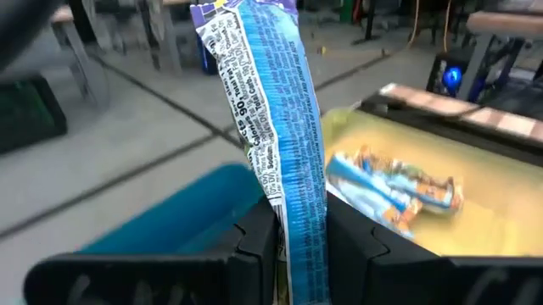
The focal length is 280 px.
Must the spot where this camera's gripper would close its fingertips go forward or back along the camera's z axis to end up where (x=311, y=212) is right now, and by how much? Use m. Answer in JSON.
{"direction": "back", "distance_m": 0.027}

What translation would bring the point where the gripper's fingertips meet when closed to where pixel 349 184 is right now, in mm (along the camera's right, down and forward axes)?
(80, 15, 213)

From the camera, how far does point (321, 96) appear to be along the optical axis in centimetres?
270.4

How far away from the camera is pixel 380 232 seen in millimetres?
69

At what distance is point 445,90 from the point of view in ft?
6.344

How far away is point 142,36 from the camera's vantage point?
11.820 feet

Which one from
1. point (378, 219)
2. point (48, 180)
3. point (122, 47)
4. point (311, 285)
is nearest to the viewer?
point (311, 285)

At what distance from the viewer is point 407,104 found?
51.5 centimetres

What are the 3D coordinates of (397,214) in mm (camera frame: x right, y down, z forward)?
(128, 62, 283)

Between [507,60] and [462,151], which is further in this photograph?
[507,60]

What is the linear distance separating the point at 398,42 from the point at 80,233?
4529 mm

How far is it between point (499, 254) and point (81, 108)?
10.370 ft

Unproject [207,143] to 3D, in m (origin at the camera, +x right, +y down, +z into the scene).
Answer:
(-0.495, -0.089, 2.062)

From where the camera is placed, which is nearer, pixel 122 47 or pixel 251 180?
pixel 251 180

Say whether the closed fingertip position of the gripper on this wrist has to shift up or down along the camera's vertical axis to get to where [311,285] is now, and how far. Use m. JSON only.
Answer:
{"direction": "down", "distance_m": 0.019}

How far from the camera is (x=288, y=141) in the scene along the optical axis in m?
0.083

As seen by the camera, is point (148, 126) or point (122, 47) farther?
point (122, 47)

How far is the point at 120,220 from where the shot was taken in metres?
1.465

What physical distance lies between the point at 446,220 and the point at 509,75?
7.906 ft

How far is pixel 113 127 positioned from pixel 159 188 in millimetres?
1019

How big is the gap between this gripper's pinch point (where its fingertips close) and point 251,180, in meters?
0.189

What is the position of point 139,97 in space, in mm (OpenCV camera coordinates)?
(-1380, -603, 2816)

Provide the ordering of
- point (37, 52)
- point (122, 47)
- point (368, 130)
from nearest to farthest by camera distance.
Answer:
point (368, 130) → point (37, 52) → point (122, 47)

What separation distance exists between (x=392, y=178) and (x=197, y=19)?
29.9 cm

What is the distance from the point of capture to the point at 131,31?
3.725m

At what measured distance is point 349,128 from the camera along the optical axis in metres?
0.399

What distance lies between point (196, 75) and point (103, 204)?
84.75 inches
